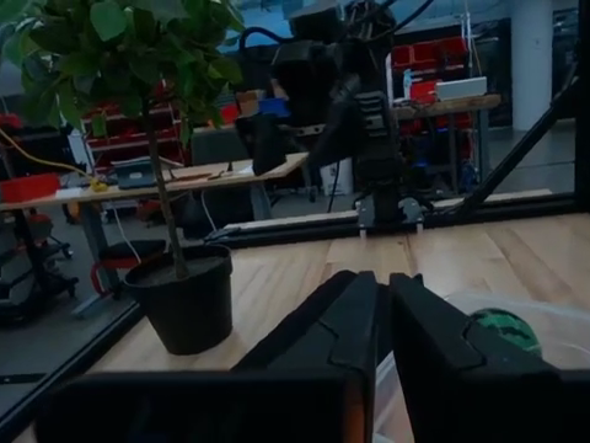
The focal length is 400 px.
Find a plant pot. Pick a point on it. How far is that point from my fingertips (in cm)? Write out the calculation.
Where the fingertips would meet: pixel (385, 294), depth ≈ 11.0 cm
Plant pot: pixel (182, 295), depth ≈ 44.1 cm
Forward = object depth − fingertip depth = 44.1 − 11.0 = 33.1 cm
Right of the fingertips ≈ -19.4 cm
Down from the fingertips ≈ 6.0 cm
Distance = √(forward² + right² + down²) = √(33.1² + (-19.4)² + 6.0²) = 38.8 cm
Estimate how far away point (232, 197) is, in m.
2.617
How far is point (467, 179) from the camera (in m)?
3.422
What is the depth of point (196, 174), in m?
2.696
